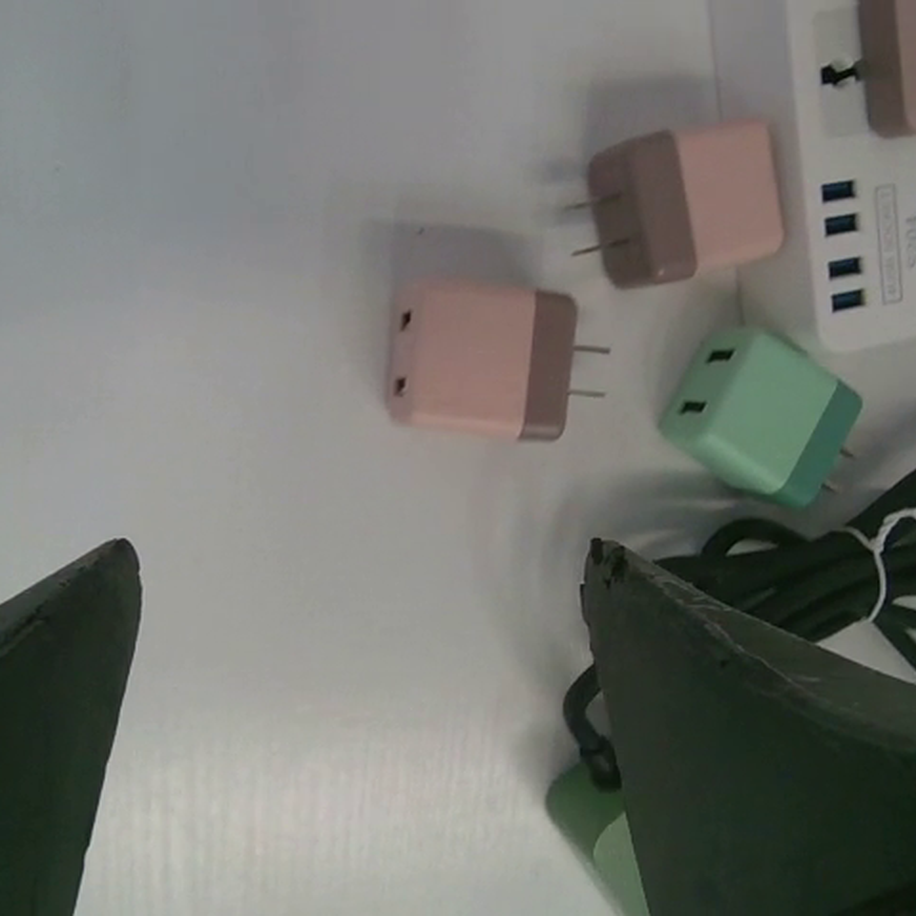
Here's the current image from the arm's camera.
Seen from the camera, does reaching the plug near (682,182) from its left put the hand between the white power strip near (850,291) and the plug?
No
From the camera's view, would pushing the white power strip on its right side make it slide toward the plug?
Yes
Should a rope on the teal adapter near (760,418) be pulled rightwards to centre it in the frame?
No
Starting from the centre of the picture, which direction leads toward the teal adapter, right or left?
Right
